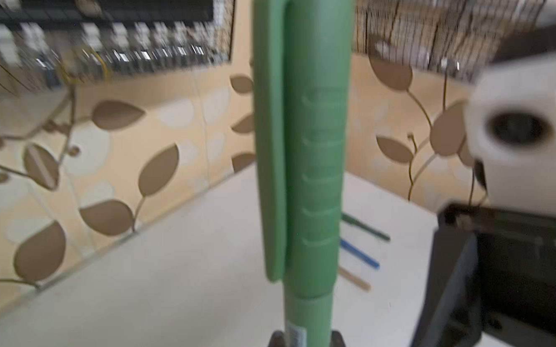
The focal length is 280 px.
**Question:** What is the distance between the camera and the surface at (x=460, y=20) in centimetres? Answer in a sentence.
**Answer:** The distance from the camera to the surface at (x=460, y=20) is 47.8 cm.

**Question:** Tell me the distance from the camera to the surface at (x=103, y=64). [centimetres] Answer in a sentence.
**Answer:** The distance from the camera to the surface at (x=103, y=64) is 32.0 cm.

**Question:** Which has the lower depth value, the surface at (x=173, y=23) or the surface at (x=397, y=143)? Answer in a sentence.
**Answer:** Weighing the surface at (x=173, y=23) against the surface at (x=397, y=143) for camera distance, the nearer is the surface at (x=173, y=23).

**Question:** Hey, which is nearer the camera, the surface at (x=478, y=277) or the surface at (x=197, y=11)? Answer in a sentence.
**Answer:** When the surface at (x=478, y=277) and the surface at (x=197, y=11) are compared by distance to the camera, the closer is the surface at (x=478, y=277).

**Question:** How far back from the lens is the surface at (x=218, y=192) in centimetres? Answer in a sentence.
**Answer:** By my estimate, the surface at (x=218, y=192) is 69.5 cm from the camera.

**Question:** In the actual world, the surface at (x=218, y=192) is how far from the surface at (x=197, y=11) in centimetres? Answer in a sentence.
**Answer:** The surface at (x=218, y=192) and the surface at (x=197, y=11) are 39.8 cm apart.

